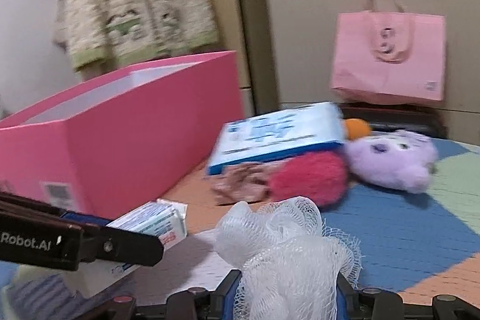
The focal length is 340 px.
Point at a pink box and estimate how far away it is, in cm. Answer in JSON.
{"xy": [102, 147], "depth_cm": 24.3}
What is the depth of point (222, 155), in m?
0.296
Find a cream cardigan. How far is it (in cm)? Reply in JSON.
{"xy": [138, 2], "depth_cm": 88.6}
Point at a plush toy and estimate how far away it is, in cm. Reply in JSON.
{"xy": [400, 160], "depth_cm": 25.9}
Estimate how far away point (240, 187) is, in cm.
28.4
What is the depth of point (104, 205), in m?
0.252
